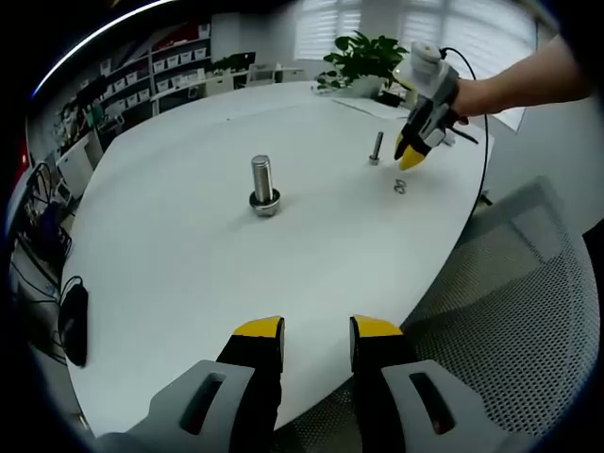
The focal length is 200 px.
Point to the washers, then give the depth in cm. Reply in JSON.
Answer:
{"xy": [399, 186], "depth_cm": 29.0}

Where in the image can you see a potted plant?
[360,58]

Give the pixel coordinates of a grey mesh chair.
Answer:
(528, 302)

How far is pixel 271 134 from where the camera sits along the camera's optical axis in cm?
38.9

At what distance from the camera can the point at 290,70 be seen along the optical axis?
2.270 meters

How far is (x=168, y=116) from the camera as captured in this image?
0.587 metres

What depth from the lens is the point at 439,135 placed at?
0.214 metres

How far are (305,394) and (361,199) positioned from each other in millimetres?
232

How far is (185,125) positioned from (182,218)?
0.449 metres

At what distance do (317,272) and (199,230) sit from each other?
0.144 metres

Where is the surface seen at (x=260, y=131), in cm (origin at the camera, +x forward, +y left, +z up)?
(40.1, 11.7, 22.1)

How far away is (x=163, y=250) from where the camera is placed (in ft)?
0.606

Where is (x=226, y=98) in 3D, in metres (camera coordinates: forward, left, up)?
(0.696, 0.391, 0.591)

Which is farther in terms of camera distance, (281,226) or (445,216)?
(445,216)

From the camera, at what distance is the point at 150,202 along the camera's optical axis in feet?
0.775

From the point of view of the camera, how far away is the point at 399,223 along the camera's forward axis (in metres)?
0.235

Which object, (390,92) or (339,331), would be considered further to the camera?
(390,92)

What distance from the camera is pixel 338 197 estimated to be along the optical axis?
0.849 feet

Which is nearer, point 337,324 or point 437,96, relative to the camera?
point 337,324

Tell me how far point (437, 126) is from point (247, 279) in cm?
29.6
